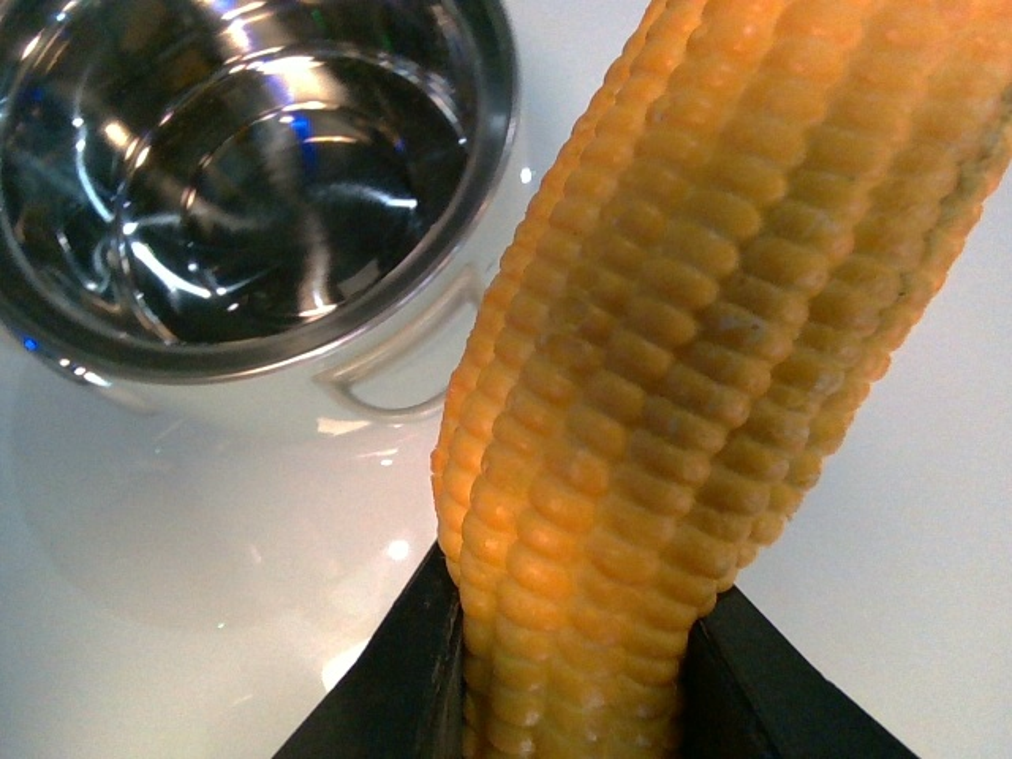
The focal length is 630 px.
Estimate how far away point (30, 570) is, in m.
0.349
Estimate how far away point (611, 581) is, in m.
0.071
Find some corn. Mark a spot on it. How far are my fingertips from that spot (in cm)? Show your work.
Where the fingertips would meet: pixel (555, 528), depth ≈ 10.0 cm
Corn: pixel (753, 212), depth ≈ 6.8 cm
Ahead = object depth − fingertip depth = 6.8 − 10.0 = -3.2 cm
Right of the fingertips ≈ 1.9 cm
Down from the fingertips ≈ -4.1 cm
Distance = √(ahead² + right² + down²) = √((-3.2)² + 1.9² + (-4.1)²) = 5.5 cm
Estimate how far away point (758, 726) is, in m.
0.060
